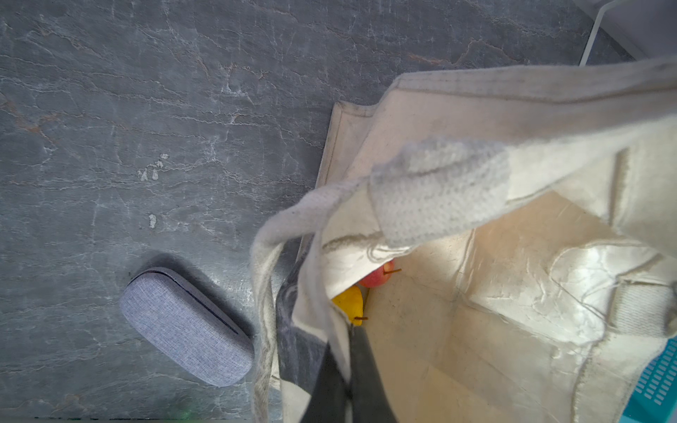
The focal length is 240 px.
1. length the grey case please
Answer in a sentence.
The longest visible dimension of the grey case is 6 inches.
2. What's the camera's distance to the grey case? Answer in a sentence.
In camera coordinates, the grey case has a depth of 10 inches.
